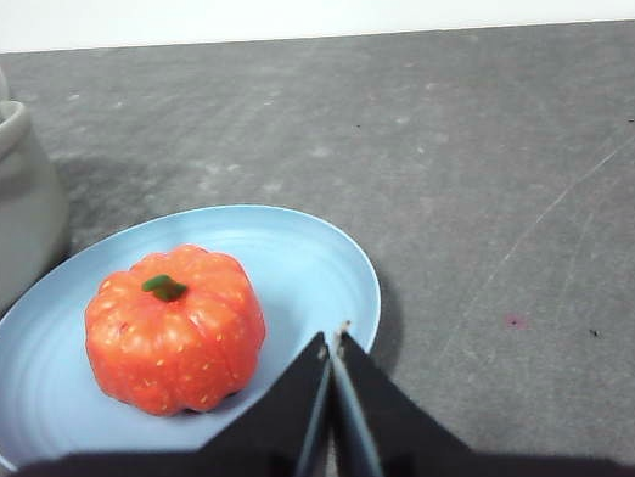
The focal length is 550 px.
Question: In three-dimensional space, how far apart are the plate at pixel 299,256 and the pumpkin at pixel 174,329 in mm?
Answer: 122 millimetres

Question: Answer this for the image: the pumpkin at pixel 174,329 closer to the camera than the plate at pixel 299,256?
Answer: yes

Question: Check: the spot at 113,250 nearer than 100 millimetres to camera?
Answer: no

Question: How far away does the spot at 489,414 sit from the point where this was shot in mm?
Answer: 238 millimetres

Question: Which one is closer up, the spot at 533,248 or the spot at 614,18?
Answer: the spot at 533,248

